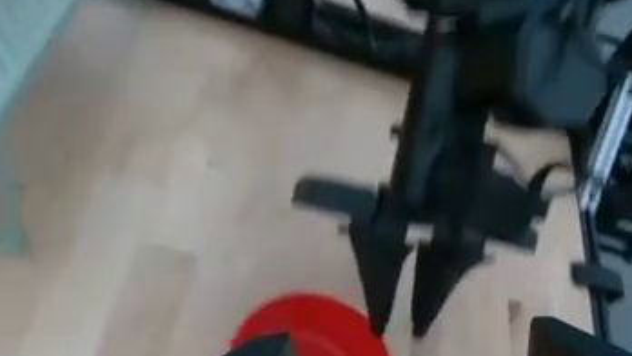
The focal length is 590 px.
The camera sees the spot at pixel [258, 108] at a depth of 23in.
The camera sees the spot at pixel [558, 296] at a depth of 21in.
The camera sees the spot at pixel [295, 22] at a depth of 25in.
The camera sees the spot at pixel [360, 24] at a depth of 27in.
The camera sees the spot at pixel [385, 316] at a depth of 15in.
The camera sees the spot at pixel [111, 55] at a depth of 23in.
